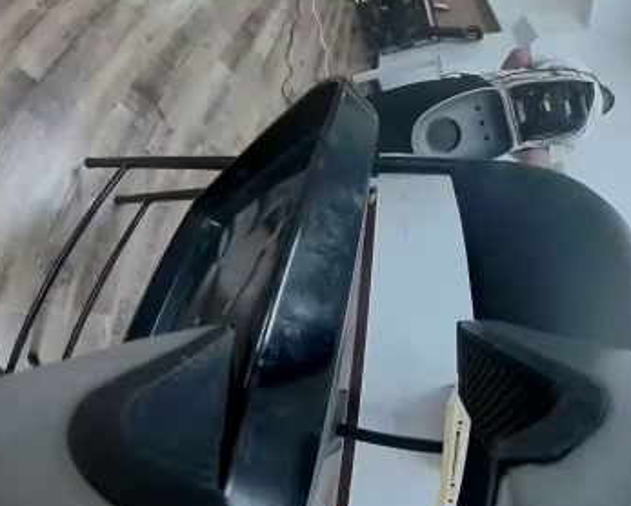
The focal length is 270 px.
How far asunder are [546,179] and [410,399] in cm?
184.9

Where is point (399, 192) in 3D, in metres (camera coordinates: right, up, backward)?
(0.679, 0.486, -2.122)

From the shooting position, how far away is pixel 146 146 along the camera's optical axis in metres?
0.70

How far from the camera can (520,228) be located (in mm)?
215

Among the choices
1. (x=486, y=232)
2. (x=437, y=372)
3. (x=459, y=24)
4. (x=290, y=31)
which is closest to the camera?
(x=486, y=232)

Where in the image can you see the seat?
(300, 222)

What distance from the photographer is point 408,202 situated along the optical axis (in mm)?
2061

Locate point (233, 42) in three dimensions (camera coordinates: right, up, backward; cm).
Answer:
(-36.6, 84.1, -91.2)

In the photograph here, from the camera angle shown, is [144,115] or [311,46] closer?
[144,115]

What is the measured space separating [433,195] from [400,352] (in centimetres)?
117.9

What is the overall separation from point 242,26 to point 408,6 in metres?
2.10

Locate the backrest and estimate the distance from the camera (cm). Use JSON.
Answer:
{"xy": [564, 250], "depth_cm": 19.4}

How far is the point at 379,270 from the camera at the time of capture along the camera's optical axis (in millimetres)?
2041

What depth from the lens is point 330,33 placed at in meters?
1.64

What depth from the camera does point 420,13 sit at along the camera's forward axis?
2.06 m

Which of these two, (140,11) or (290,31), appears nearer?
(140,11)

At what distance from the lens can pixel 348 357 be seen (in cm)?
188.1

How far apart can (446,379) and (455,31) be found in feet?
9.53

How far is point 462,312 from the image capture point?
1.67 metres
